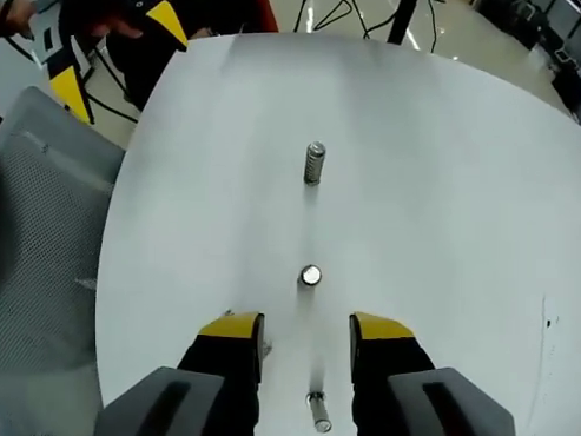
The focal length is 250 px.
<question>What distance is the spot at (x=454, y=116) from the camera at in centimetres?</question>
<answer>28.3 cm</answer>
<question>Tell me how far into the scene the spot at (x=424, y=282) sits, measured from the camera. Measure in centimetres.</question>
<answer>21.2 cm</answer>
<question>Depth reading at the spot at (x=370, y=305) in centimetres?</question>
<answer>20.7 cm</answer>
